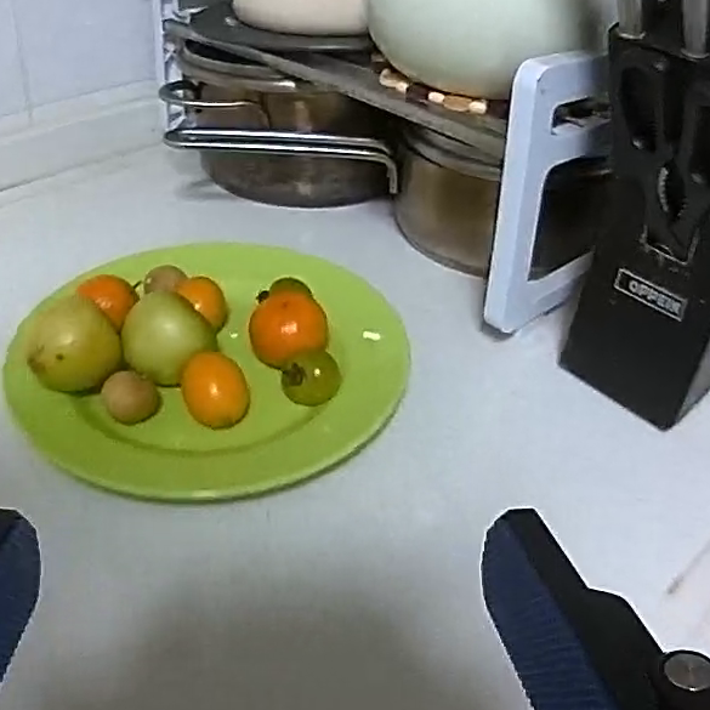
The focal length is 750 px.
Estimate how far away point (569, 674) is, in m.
0.079
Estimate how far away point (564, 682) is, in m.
0.081
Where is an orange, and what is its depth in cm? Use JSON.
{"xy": [213, 379], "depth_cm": 36.3}
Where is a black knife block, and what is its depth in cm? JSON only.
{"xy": [664, 324], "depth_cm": 34.5}
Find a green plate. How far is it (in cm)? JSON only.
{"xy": [280, 444], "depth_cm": 35.2}
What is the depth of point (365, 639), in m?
0.276
